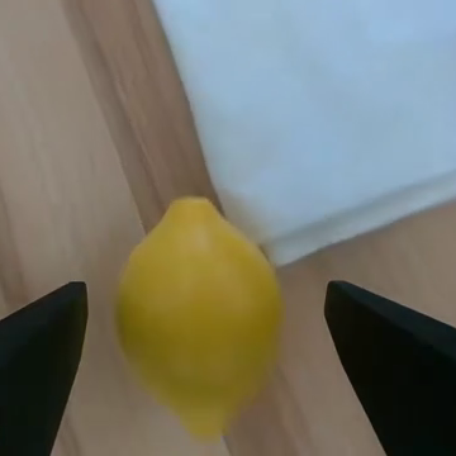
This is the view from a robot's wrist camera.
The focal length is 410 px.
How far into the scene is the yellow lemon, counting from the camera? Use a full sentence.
Seen from the camera, the yellow lemon lies at a depth of 0.11 meters.

